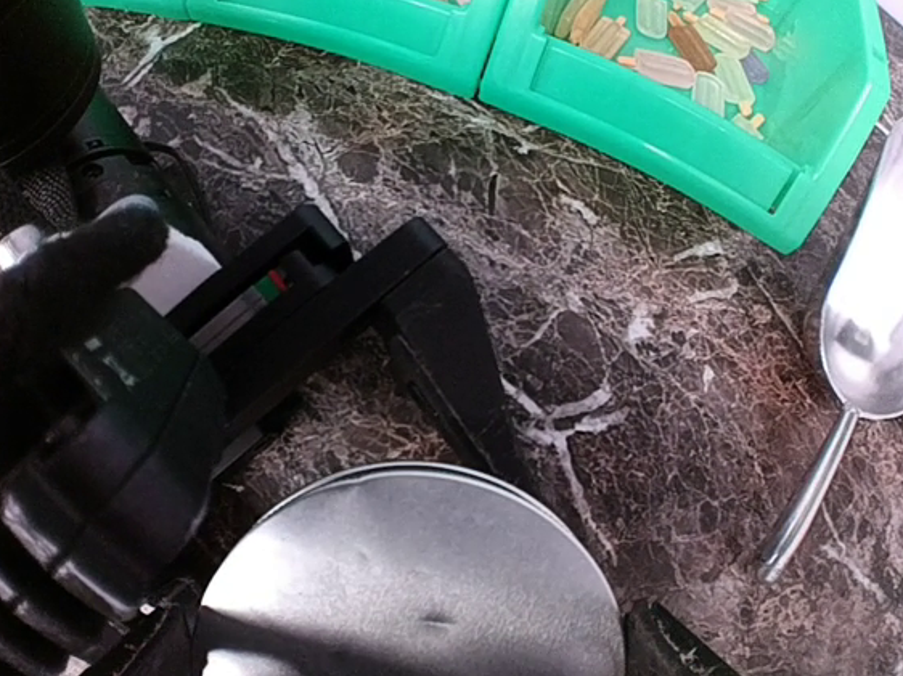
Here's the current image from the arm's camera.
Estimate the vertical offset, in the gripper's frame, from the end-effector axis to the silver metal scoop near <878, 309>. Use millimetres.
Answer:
Move 39 mm up.
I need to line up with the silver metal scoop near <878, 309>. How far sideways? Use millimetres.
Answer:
Probably 172 mm right.
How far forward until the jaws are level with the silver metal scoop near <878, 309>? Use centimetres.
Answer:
I'd say 8.1 cm.
